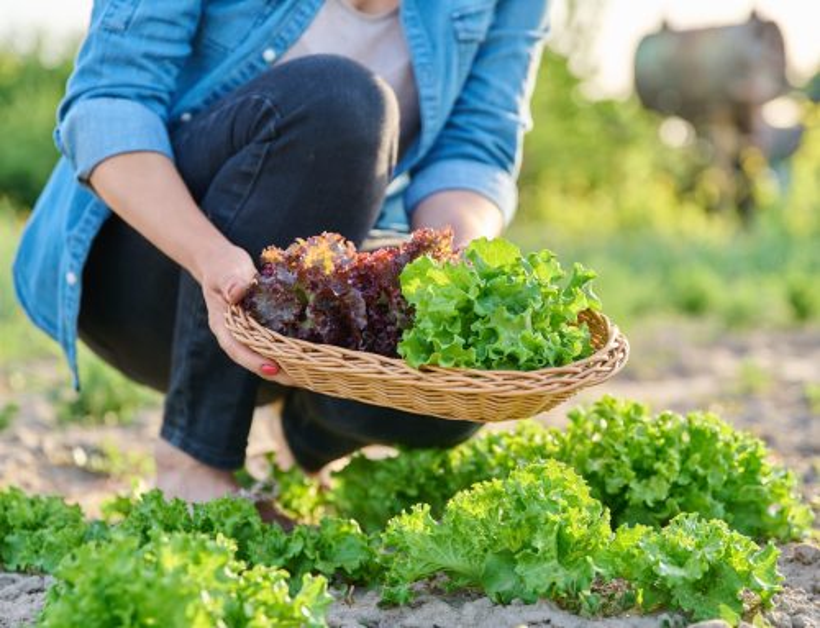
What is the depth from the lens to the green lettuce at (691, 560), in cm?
224.6
